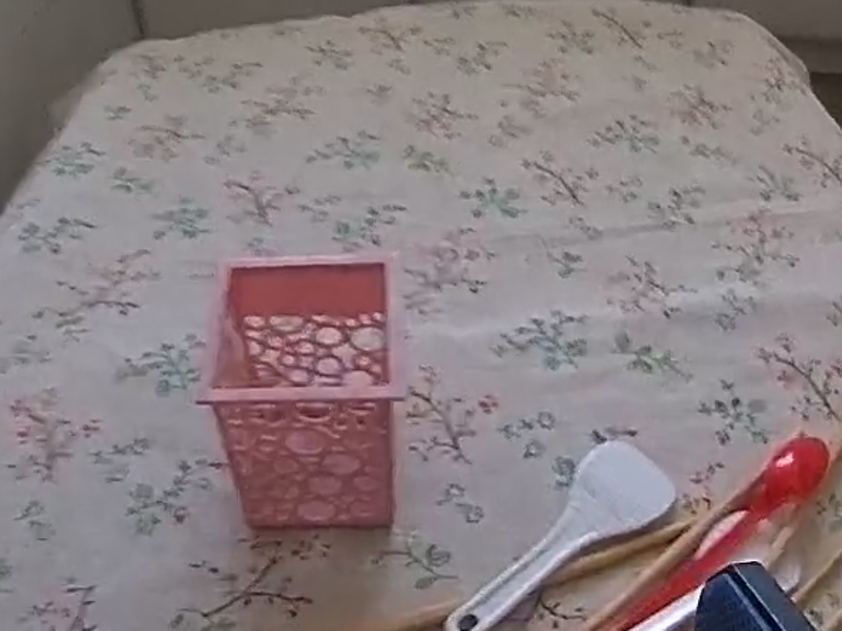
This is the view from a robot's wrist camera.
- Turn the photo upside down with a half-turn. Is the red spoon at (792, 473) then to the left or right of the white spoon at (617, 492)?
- left
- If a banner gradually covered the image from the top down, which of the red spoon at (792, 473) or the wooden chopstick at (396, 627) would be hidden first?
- the red spoon
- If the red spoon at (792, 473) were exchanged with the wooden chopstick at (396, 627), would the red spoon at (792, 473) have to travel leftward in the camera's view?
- yes
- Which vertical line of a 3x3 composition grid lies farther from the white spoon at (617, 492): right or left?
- left
